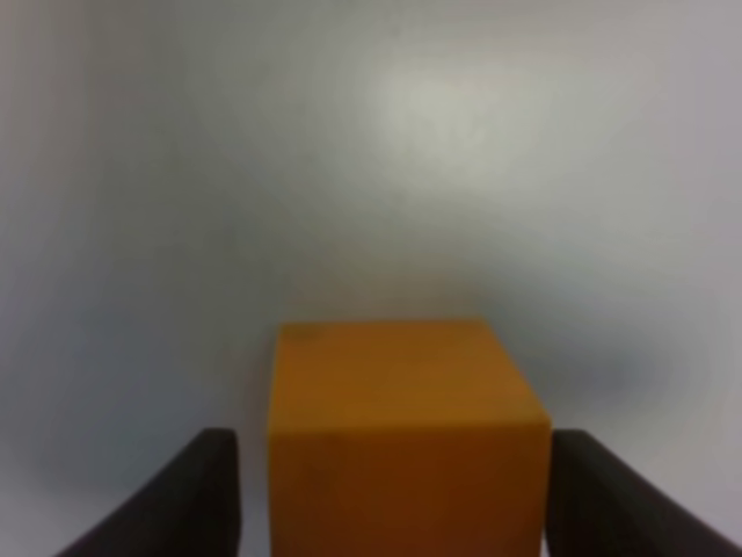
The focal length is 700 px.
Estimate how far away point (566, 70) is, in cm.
13.5
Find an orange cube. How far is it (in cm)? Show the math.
Pixel: (410, 432)
Edges: (269, 438), (550, 438)
Size in the image = 550 - 269 = 281 px
True size ≈ 4.3 cm
Distance = focal length * true size / size in the image = 700 * 4.3 / 281 = 10.7 cm
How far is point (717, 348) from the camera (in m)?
0.16
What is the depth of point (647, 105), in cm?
13.9
